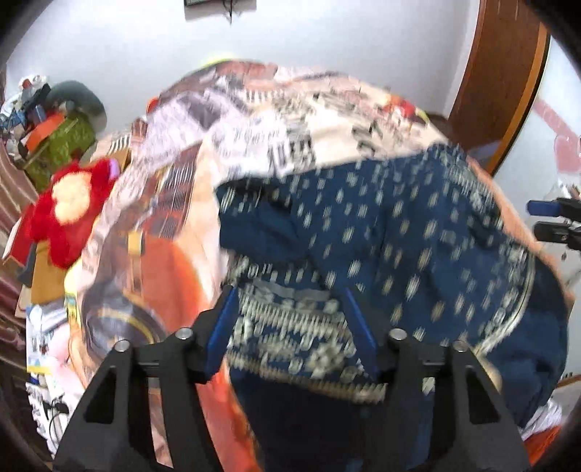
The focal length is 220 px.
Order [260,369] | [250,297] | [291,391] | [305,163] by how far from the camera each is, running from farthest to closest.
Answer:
[305,163], [250,297], [260,369], [291,391]

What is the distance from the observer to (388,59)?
119.7 centimetres

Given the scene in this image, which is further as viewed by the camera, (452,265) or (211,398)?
(211,398)

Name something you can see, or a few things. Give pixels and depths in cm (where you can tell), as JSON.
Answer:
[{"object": "green bag", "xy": [62, 145]}, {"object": "large navy garment", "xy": [399, 232], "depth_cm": 19.8}, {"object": "printed bedspread", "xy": [327, 120], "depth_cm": 37.2}, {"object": "red plush toy", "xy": [69, 207]}]

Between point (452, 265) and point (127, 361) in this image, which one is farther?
point (452, 265)

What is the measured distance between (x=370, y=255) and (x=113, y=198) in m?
0.422

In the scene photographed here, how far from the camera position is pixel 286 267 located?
26.1cm

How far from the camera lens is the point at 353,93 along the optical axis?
1.645 feet

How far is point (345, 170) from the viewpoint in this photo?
30.5 centimetres

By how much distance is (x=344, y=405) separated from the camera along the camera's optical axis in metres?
0.136

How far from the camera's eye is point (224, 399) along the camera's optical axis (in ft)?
0.650

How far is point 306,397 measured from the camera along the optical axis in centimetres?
15.4

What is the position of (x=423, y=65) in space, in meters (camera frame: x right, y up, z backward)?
(1.128, 1.434, -1.228)

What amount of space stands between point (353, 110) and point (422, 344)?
48.4 cm

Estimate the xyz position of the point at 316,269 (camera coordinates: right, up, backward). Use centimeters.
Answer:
(2.7, -3.9, -23.9)

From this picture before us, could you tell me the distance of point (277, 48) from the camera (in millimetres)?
1039

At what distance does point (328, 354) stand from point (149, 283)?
0.720ft

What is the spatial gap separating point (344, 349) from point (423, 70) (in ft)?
7.116
